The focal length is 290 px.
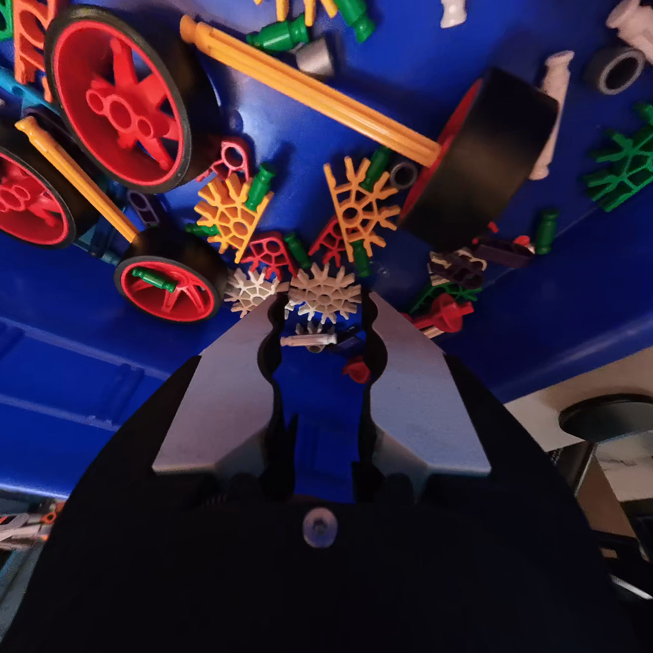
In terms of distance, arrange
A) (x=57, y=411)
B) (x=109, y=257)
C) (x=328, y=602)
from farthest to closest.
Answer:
(x=109, y=257)
(x=57, y=411)
(x=328, y=602)

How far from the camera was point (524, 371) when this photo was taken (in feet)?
0.38

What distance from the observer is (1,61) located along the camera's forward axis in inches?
3.64

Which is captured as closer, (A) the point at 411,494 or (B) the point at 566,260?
(A) the point at 411,494

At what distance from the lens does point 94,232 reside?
0.426 feet

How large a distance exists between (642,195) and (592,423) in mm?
195

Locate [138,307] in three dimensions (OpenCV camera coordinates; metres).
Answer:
(-0.090, -0.009, 0.140)

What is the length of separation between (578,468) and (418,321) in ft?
0.87

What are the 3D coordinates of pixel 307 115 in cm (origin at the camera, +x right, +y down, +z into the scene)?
(-0.6, -7.1, 9.7)

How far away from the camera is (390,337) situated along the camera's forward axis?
10.1 centimetres

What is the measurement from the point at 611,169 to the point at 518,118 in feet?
0.22

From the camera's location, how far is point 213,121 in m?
0.09

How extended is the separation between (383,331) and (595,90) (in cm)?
9.1

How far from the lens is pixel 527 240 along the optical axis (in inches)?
4.81

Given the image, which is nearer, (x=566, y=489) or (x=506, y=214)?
(x=566, y=489)

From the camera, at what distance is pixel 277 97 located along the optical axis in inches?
3.72

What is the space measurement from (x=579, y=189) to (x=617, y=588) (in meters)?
0.35

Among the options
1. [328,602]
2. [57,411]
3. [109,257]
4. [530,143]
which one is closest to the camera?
[328,602]

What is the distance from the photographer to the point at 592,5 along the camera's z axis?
7.5 cm

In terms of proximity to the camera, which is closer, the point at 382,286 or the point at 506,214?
the point at 506,214

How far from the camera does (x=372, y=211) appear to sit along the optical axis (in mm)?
115

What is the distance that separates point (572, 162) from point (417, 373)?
92mm

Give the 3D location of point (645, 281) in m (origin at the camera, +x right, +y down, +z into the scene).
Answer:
(0.099, -0.014, 0.092)
